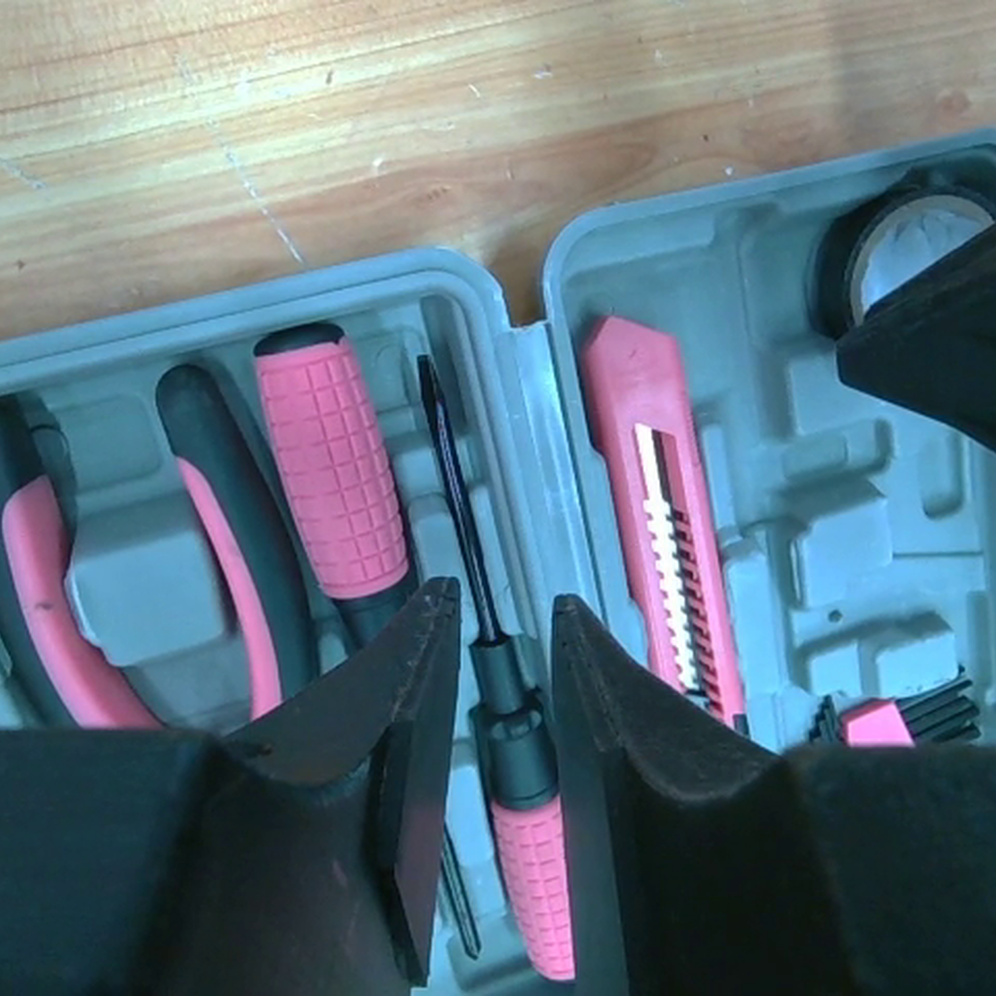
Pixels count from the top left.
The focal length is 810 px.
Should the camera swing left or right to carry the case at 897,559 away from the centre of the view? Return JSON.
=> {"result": "left"}
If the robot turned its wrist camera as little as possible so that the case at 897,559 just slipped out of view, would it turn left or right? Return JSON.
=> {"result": "left"}
